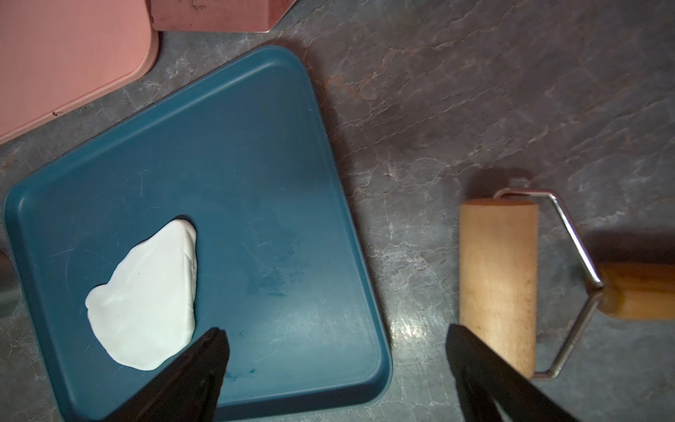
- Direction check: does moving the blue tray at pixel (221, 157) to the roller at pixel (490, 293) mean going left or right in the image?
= right
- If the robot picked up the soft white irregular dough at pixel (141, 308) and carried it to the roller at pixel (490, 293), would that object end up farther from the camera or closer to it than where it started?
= closer
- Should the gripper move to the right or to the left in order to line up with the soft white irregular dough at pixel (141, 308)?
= left
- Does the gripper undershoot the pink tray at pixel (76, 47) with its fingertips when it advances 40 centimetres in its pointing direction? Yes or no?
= no
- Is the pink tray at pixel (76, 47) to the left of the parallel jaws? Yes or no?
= yes
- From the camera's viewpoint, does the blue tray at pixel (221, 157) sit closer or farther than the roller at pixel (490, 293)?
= farther
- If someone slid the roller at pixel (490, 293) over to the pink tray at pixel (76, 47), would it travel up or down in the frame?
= up
